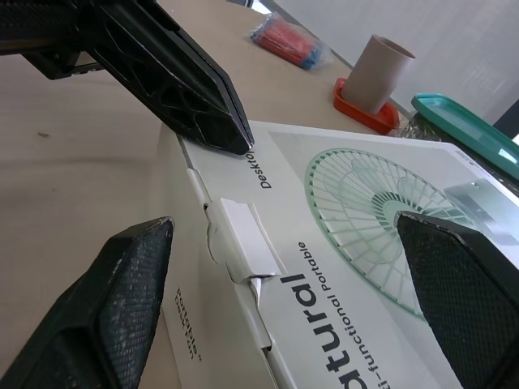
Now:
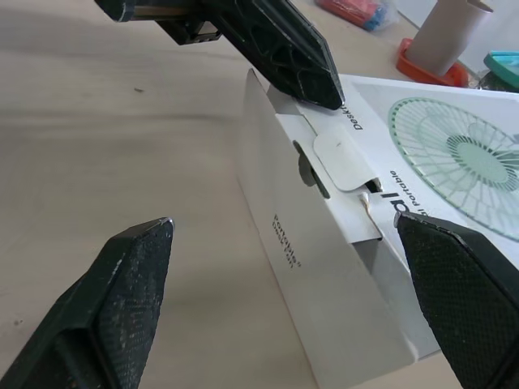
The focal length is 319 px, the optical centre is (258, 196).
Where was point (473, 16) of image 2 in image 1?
[399, 61]
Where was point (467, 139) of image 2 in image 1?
[395, 196]
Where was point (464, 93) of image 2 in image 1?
[393, 143]
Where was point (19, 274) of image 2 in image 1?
out of view
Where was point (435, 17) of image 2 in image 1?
[365, 59]
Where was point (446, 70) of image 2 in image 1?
[378, 109]
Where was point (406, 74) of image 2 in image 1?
[342, 111]
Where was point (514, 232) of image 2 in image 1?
hidden
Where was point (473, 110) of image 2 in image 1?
[402, 161]
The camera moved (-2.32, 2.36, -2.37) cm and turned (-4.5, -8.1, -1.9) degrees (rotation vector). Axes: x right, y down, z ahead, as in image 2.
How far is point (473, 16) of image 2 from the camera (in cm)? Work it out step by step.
Same point in image 1: (399, 61)
Lens distortion: small
With the camera's turn undone = (399, 61) rotated by (4.5, 8.1, 1.9) degrees = (470, 24)
Parallax in y = 24 - 16 = 8 px, too small to triangulate
Estimated depth ≈ 40.7 cm
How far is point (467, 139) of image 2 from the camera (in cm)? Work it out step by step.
Same point in image 1: (395, 196)
Lens distortion: small
With the camera's turn undone = (395, 196) rotated by (4.5, 8.1, 1.9) degrees = (453, 176)
Parallax in y = 176 - 139 = 37 px
Pixels from centre = 176 - 196 = -20 px
Depth = (focal length * move down - pixels from centre * move ahead) / parallax = (319 * 2.36 - (-20) * (-2.37)) / 37 = (752.84 - 47.4) / 37 = 705.44 / 37 = 19.1 cm
